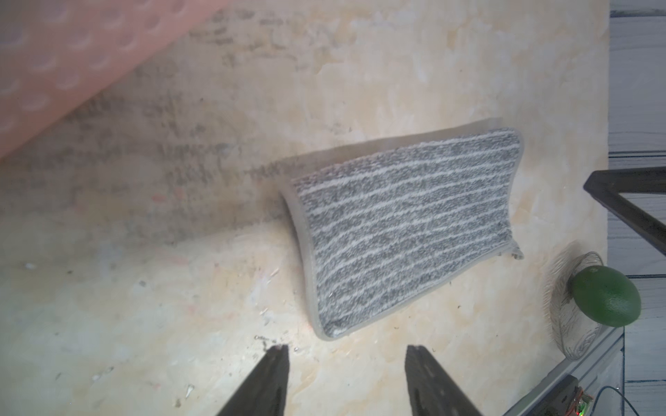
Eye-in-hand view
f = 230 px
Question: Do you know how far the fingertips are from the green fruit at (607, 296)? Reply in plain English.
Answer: Looks like 0.416 metres.

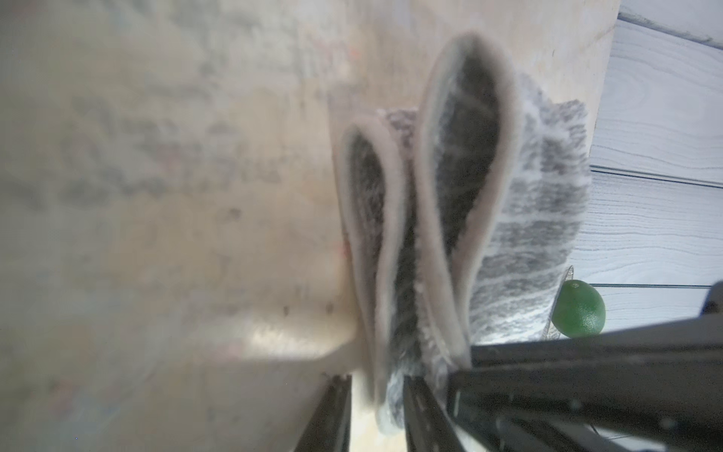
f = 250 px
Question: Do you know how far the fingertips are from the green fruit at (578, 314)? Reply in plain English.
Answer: Looks like 0.354 metres.

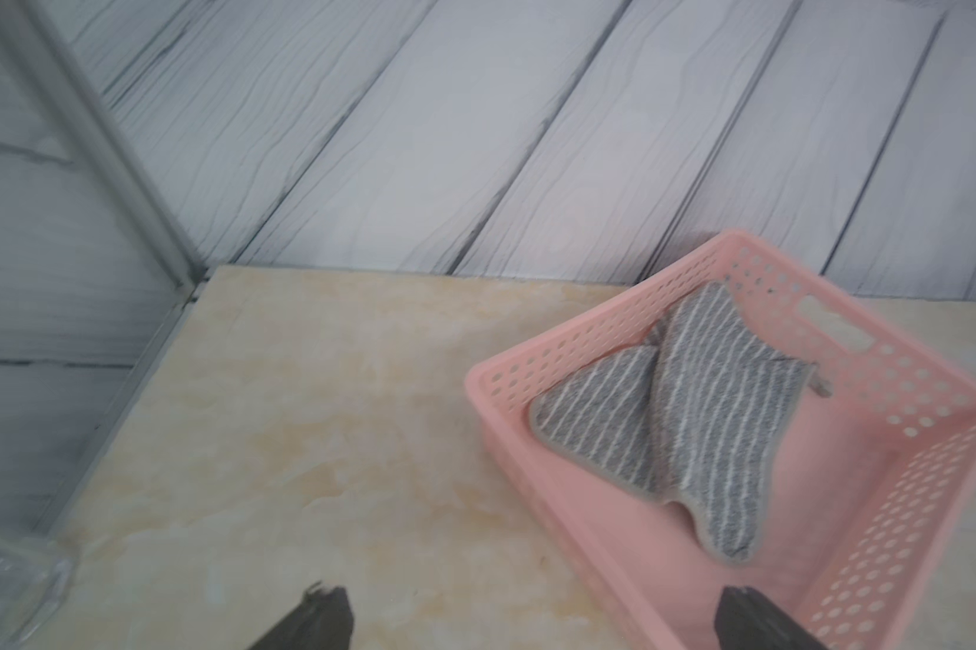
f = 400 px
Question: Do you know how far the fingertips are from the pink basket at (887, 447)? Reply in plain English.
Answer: Looks like 0.418 metres.

